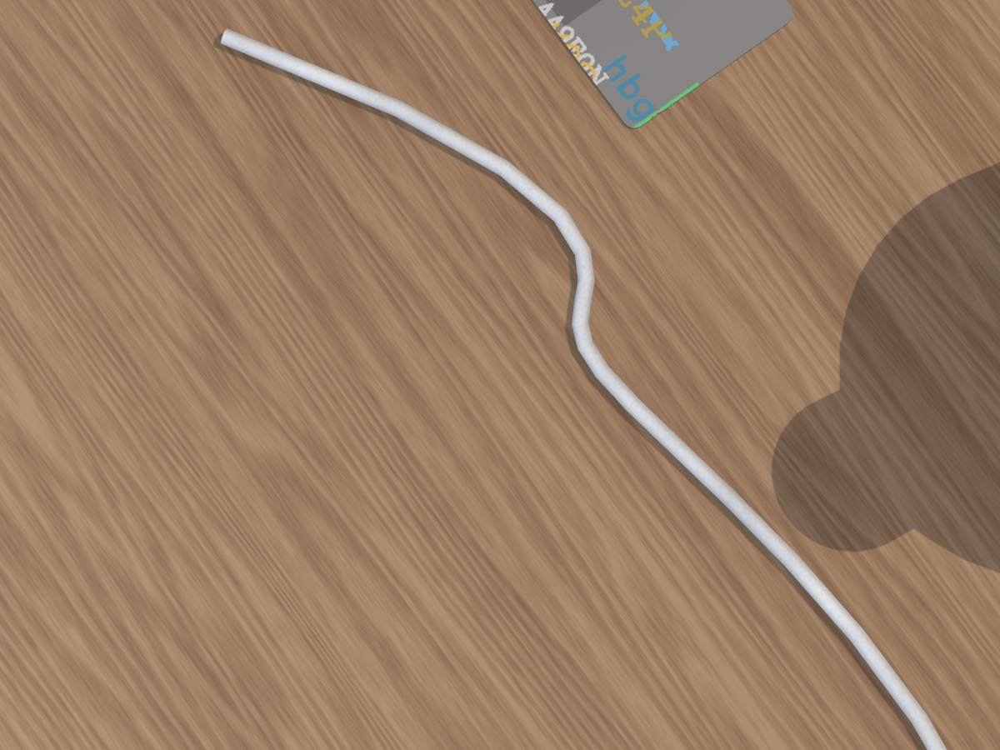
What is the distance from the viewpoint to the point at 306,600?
67.3 centimetres

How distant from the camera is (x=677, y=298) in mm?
685

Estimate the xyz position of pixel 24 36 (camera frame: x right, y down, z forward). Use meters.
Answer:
(-0.125, -0.089, 0.696)

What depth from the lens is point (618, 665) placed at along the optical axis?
67.1cm

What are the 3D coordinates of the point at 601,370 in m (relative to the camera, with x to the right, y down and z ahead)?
(0.026, -0.001, 0.678)

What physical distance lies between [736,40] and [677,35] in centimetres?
1.5

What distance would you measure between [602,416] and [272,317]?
89mm

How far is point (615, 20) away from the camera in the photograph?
2.284ft

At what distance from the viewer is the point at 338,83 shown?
2.262ft

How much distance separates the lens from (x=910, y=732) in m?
0.67

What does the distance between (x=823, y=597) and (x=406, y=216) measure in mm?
145

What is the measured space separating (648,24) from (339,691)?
0.627ft

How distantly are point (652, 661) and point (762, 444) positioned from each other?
0.204 ft

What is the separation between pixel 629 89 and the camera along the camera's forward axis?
693mm

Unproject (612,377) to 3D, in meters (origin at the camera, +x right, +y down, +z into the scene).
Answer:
(0.029, 0.001, 0.678)

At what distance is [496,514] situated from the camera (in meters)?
0.68

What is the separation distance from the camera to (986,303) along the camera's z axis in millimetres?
685

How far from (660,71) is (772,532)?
0.408 feet
